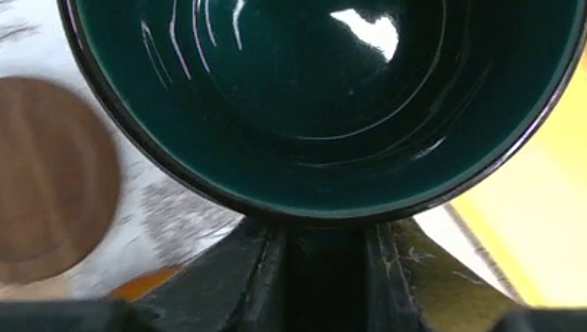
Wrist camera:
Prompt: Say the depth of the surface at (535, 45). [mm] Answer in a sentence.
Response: The depth of the surface at (535, 45) is 109 mm.

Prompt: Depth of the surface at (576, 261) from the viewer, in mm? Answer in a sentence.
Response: Judging by eye, the surface at (576, 261) is 281 mm from the camera.

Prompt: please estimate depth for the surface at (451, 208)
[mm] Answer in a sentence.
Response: The camera sees the surface at (451, 208) at a depth of 283 mm.

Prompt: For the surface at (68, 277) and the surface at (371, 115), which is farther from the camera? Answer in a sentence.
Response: Of the surface at (68, 277) and the surface at (371, 115), the camera is farther from the surface at (68, 277).

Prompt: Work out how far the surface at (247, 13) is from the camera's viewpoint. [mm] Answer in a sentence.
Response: In this image, the depth of the surface at (247, 13) is roughly 144 mm.

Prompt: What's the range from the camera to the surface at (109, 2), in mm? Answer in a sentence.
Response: The image puts the surface at (109, 2) at a depth of 110 mm.

